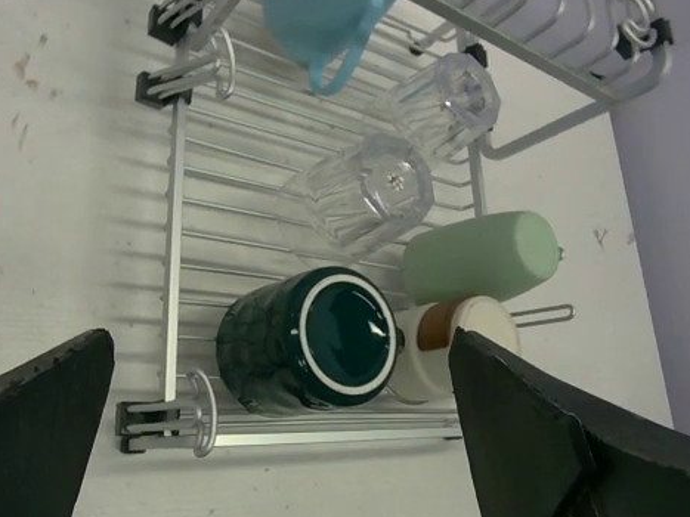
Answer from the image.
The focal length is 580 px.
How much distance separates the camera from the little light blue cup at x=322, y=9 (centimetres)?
I'd say 42.6 centimetres.
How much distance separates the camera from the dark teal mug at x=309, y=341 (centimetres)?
I'd say 31.4 centimetres.
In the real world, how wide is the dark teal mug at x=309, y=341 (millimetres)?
76 millimetres or so.
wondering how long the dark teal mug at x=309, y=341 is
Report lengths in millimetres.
It comes to about 112 millimetres.
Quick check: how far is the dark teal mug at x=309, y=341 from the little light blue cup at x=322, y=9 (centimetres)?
Roughly 25.8 centimetres in a straight line.
